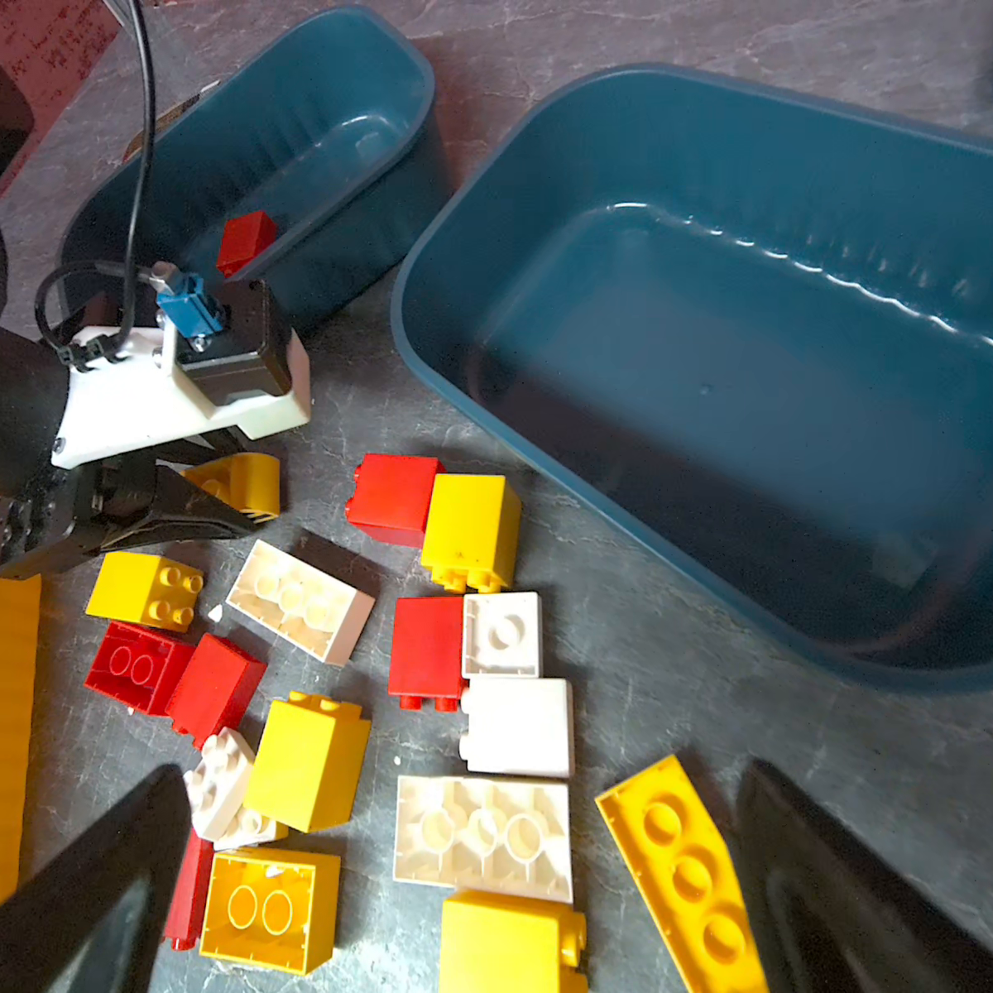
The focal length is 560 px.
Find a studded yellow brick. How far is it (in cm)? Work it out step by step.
Pixel: (143, 591)
Endpoints: (97, 580), (196, 599)
Apparent size = sqrt((196 - 97)^2 + (599 - 580)^2) = 101 px
Real size ≈ 5.0 cm
Depth = focal length * real size / apparent size = 560 * 5.0 / 101 = 27.7 cm
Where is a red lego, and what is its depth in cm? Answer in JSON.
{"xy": [391, 498], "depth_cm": 24.8}
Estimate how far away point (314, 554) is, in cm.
28.9
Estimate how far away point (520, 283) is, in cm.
29.2
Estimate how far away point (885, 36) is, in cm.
28.1
